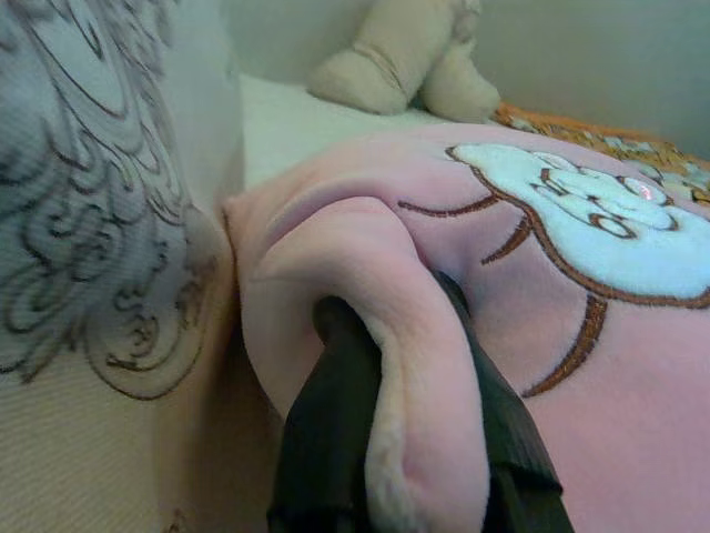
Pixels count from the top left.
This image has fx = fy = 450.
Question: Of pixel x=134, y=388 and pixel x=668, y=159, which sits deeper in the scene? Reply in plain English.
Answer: Pixel x=668, y=159 is farther.

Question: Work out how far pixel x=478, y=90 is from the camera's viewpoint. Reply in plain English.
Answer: Approximately 1.040 m.

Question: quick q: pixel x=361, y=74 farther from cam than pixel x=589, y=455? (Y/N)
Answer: Y

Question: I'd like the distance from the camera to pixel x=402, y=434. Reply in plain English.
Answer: Approximately 0.057 m.

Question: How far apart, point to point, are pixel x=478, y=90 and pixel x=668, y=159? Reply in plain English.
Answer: About 0.544 m apart.

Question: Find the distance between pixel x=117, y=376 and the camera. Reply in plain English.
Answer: Looks like 0.118 m.

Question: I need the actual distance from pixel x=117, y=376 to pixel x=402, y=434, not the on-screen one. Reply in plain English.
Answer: Around 0.092 m.

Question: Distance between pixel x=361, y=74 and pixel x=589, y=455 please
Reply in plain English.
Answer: That's roughly 0.991 m.

